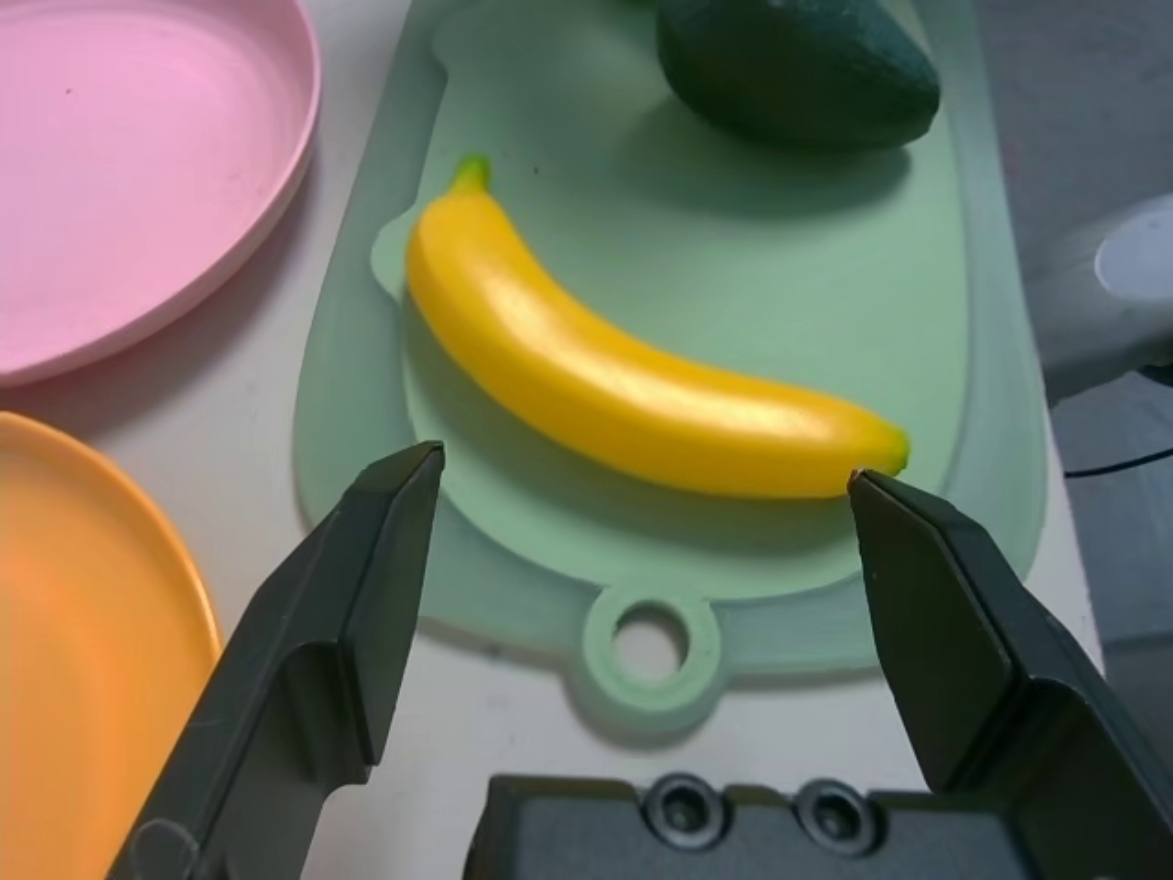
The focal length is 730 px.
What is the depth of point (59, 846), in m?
0.164
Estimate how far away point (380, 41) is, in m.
0.278
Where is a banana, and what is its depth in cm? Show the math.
Pixel: (679, 422)
Endpoints: (412, 231), (821, 496)
Span in pixels = √((821 − 412)² + (496 − 231)²) = 487 px
True span ≈ 13.4 cm
Distance = focal length × true span / span in pixels = 730 × 13.4 / 487 = 20.1 cm
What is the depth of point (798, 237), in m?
0.238
